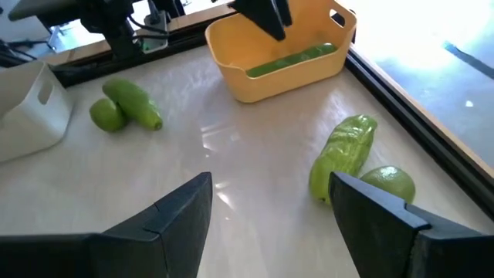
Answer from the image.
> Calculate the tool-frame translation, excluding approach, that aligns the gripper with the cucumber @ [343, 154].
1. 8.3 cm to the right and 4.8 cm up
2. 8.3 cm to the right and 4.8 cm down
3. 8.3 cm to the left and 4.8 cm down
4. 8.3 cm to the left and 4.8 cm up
2. 8.3 cm to the right and 4.8 cm down
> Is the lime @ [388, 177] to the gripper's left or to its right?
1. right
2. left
1. right
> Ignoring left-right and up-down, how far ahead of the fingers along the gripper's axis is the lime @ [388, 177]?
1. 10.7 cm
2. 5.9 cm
1. 10.7 cm
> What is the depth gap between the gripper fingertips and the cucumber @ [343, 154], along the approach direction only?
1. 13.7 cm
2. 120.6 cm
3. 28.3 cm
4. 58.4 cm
1. 13.7 cm
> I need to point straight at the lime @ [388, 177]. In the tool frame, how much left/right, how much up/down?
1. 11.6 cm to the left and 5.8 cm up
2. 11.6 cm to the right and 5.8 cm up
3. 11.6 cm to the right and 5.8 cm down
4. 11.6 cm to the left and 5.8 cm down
3. 11.6 cm to the right and 5.8 cm down
